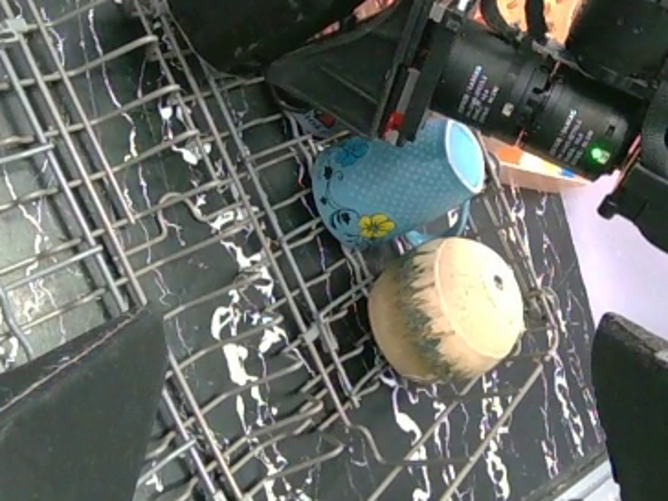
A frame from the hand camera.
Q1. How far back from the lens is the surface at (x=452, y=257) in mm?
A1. ~488 millimeters

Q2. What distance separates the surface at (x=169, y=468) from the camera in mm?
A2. ~401 millimeters

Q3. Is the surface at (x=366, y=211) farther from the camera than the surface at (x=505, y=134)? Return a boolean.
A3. true

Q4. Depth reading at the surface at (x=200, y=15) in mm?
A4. ~406 millimeters

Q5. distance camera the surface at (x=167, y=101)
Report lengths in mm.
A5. ~452 millimeters

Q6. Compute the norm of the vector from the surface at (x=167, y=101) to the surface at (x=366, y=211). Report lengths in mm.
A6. ~149 millimeters

